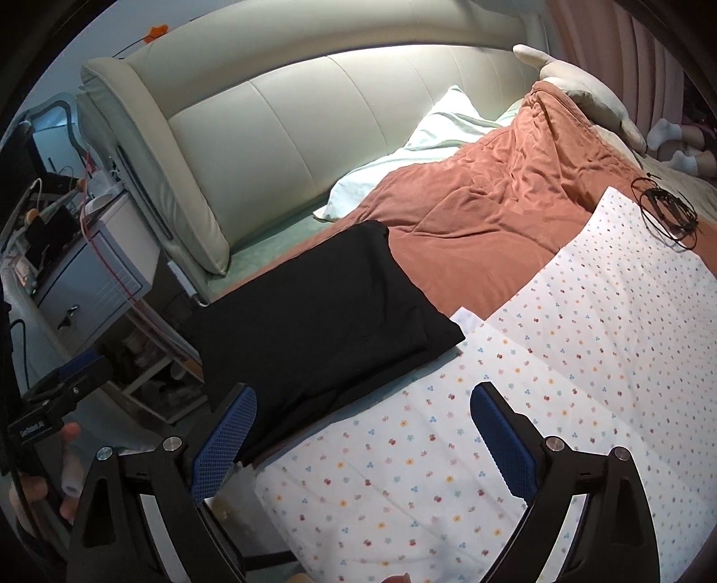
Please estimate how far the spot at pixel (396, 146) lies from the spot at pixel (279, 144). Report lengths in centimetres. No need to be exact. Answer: roughly 32 cm
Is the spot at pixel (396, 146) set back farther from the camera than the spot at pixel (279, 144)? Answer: yes
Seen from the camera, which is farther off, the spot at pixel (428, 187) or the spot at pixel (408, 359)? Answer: the spot at pixel (428, 187)
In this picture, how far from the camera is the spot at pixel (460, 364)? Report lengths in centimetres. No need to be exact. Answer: roughly 27 cm
